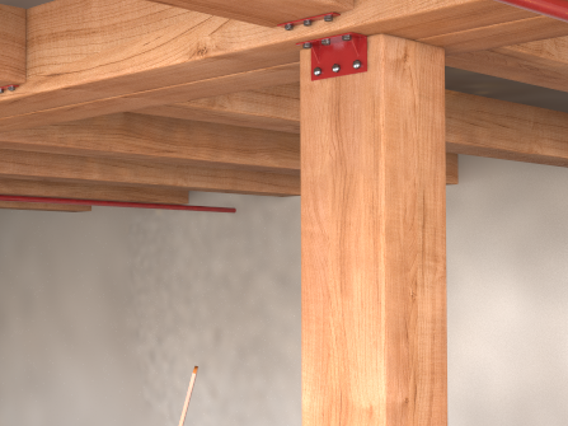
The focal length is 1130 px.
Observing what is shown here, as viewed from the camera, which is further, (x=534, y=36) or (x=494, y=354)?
(x=494, y=354)

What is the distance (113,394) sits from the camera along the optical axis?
36.7 feet

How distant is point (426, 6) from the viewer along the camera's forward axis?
2824 mm

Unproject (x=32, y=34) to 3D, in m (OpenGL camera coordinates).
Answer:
(-0.89, 0.63, -3.93)

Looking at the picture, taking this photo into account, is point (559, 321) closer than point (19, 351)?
Yes

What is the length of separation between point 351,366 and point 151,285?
7939mm

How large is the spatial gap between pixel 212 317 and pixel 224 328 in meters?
0.18

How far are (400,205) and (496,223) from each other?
5.43 meters

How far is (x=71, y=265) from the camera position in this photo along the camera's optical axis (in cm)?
1173

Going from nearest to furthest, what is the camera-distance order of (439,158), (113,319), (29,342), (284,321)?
(439,158) → (284,321) → (113,319) → (29,342)

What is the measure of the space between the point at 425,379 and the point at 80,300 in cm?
885

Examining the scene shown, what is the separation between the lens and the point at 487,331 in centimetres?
839

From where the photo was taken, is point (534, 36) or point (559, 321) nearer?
point (534, 36)

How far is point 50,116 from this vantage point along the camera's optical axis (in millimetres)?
4468

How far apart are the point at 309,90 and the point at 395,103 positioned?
10.5 inches

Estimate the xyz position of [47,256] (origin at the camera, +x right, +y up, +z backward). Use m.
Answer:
(-2.56, -0.47, -12.03)

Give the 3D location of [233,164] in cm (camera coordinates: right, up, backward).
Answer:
(-31, 30, -692)

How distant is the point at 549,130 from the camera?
6.66 meters

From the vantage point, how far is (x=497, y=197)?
27.5ft

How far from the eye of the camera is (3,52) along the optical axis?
3878 millimetres

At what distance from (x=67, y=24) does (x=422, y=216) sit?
4.72 ft

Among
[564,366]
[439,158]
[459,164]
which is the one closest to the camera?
[439,158]

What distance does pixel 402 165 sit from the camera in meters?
3.09
